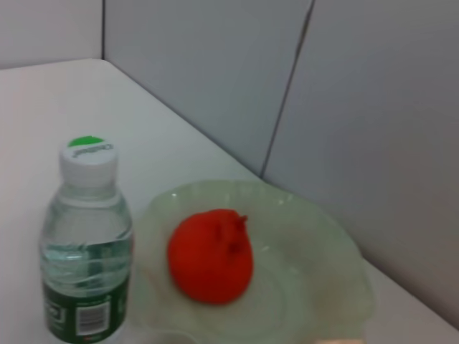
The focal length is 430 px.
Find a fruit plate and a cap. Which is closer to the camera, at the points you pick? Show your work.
Fruit plate: at (308, 295), depth ≈ 41.7 cm
Cap: at (88, 160), depth ≈ 24.2 cm
Depths: 24.2 < 41.7
Closer to the camera: cap
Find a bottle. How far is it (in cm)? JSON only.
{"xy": [87, 240], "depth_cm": 26.7}
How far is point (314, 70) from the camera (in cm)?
47.0
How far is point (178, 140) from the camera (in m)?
0.61
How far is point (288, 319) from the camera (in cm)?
39.7
